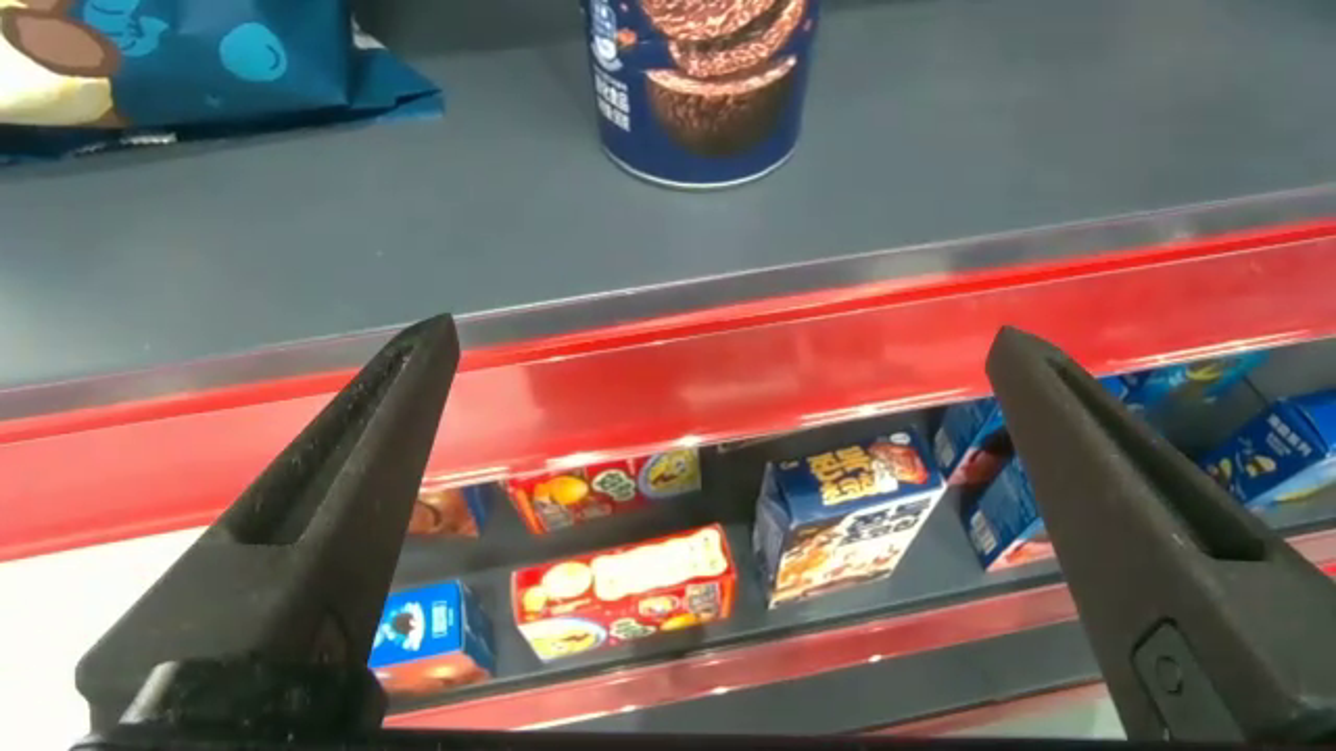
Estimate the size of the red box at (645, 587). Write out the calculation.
Actual span ≈ 14.9 cm
Endpoints: (515, 619), (732, 567)
Span in pixels = √((732 − 515)² + (619 − 567)²) = 223 px
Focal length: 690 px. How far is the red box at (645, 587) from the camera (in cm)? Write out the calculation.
Depth = focal length × actual span / span in pixels = 690 × 14.9 / 223 = 46.1 cm
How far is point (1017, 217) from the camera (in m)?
0.196
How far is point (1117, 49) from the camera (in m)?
0.248
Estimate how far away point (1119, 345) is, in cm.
20.8
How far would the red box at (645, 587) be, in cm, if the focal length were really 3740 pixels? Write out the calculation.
Depth = focal length × actual span / span in pixels = 3740 × 14.9 / 223 = 249.9 cm
